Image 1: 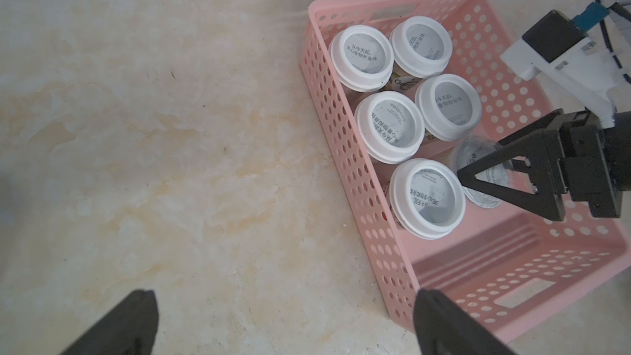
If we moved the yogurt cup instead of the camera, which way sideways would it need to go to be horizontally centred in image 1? left
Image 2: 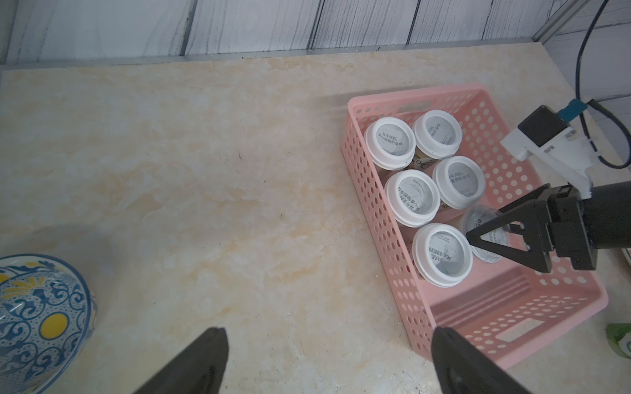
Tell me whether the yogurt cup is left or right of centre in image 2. right
